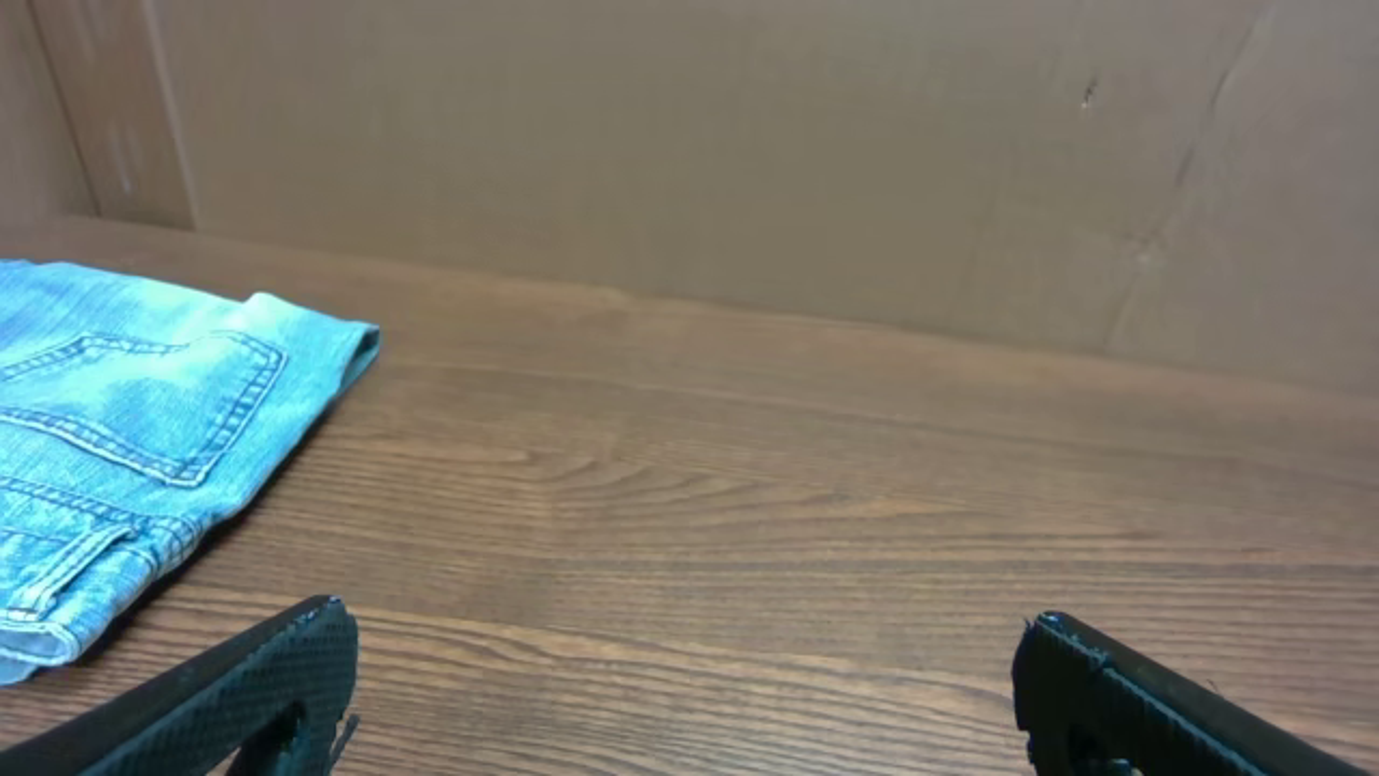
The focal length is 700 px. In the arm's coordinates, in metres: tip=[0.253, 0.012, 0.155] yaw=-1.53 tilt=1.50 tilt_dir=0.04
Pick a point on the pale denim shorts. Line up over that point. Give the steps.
Pale denim shorts: at (130, 432)
Going straight down, the gripper lands: below the image
Gap right in the image: about -0.242 m
Gap up in the image: about 0.199 m
Image right, in the arm's axes = (cos(yaw), sin(yaw)) = (cos(-1.53), sin(-1.53)) = (0.041, -0.999)
Image up, in the arm's axes = (-sin(yaw), cos(yaw)) = (0.999, 0.041)
Move = gap right * image right + gap up * image up = -0.242 * (0.041, -0.999) + 0.199 * (0.999, 0.041) = (0.189, 0.250) m
Goal = tip + move = (0.253, 0.012) + (0.189, 0.250) = (0.442, 0.262) m
Length of the move = sqrt(0.189^2 + 0.250^2) = 0.313 m
Lined up before moving (within 0.02 m)? 0.313 >= 0.02, so no
